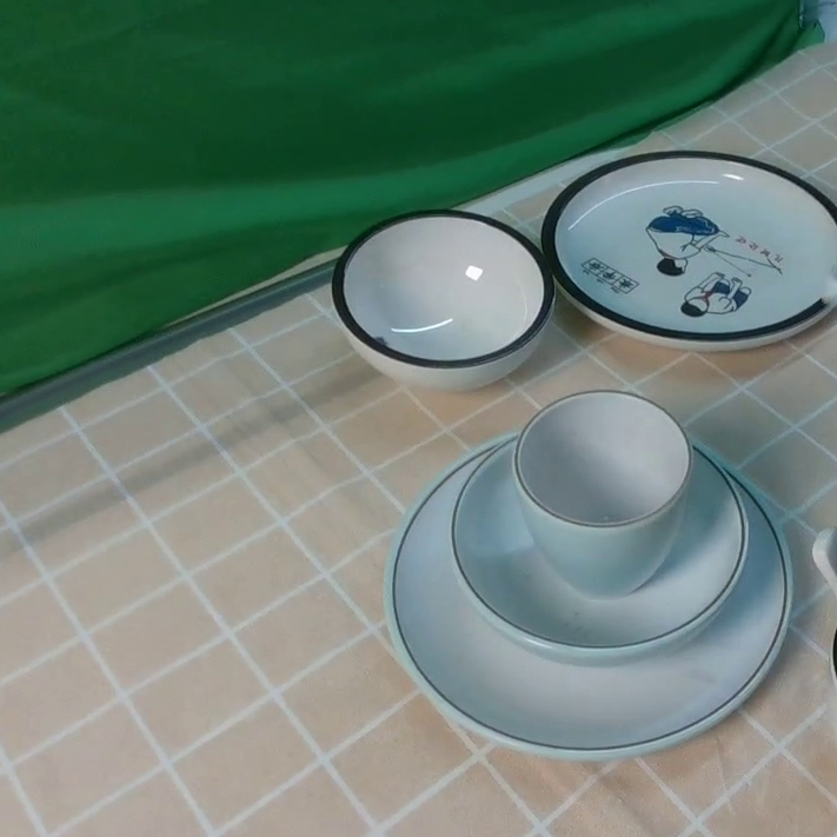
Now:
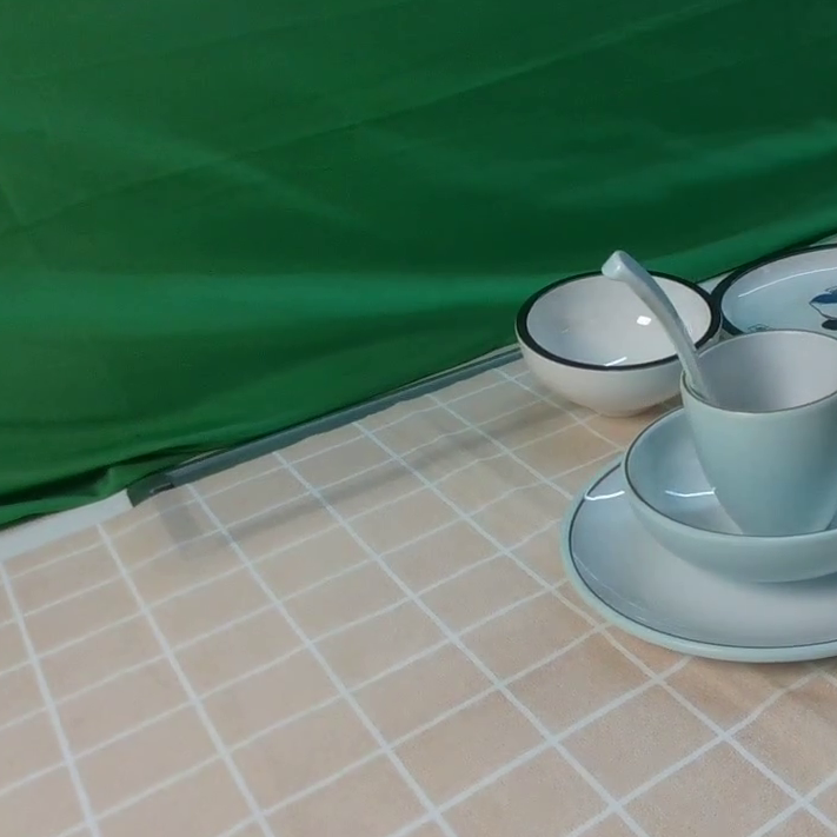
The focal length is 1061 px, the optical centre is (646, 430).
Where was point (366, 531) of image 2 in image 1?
[174, 536]
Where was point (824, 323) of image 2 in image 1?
[660, 263]
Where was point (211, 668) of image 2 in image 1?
[19, 724]
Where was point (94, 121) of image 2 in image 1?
out of view
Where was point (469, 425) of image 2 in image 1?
[280, 383]
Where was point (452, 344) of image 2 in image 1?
[257, 262]
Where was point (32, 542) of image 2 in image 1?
out of view
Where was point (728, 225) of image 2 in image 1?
[566, 111]
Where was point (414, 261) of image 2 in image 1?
[210, 177]
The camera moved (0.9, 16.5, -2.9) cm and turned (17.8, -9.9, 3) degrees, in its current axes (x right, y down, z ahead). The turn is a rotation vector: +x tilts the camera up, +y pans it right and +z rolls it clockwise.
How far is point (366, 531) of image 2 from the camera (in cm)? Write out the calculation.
Same point in image 1: (174, 536)
Lens distortion: small
With the camera's turn undone = (174, 536) rotated by (-17.8, 9.9, -3) degrees = (366, 895)
Parallax in y = 895 - 531 = 364 px
Pixels from centre = 895 - 430 = 465 px
Depth = (focal length * move down - pixels from centre * move ahead) / parallax = (1061 * 16.5 - 465 * (-2.9)) / 364 = (17506.5 - (-1348.5)) / 364 = 18855 / 364 = 51.8 cm
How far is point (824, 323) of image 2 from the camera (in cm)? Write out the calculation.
Same point in image 1: (660, 263)
Lens distortion: small
With the camera's turn undone = (660, 263) rotated by (-17.8, 9.9, -3) degrees = (847, 591)
Parallax in y = 591 - 323 = 268 px
Pixels from centre = 591 - 430 = 161 px
Depth = (focal length * move down - pixels from centre * move ahead) / parallax = (1061 * 16.5 - 161 * (-2.9)) / 268 = (17506.5 - (-466.9)) / 268 = 17973.4 / 268 = 67.1 cm
